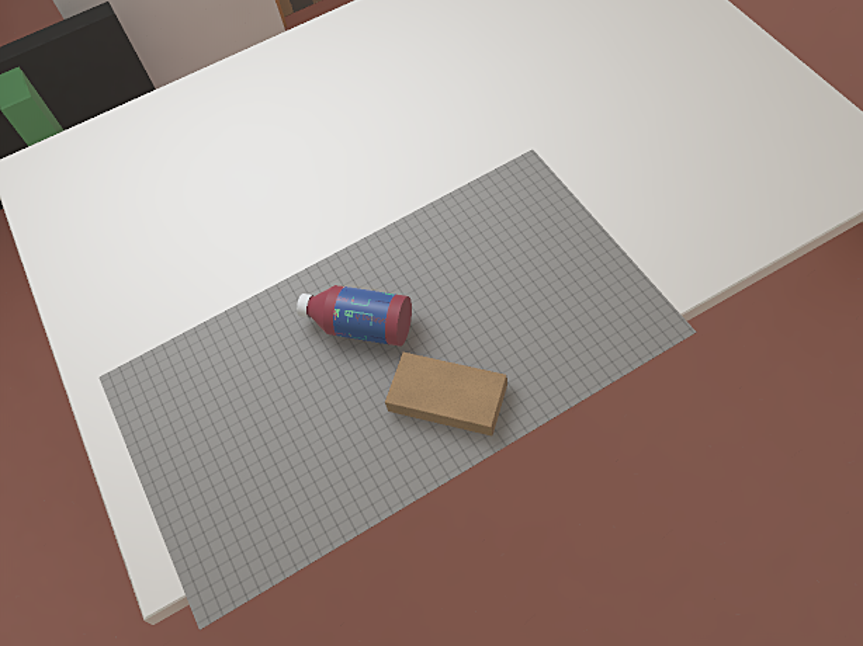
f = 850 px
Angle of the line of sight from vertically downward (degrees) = 31
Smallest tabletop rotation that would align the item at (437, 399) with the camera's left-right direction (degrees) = 17
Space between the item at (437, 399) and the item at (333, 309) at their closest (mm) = 12
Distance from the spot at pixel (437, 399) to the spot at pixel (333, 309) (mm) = 173
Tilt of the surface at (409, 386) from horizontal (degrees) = 0
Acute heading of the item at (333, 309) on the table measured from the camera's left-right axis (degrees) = 14
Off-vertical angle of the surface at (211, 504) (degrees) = 90
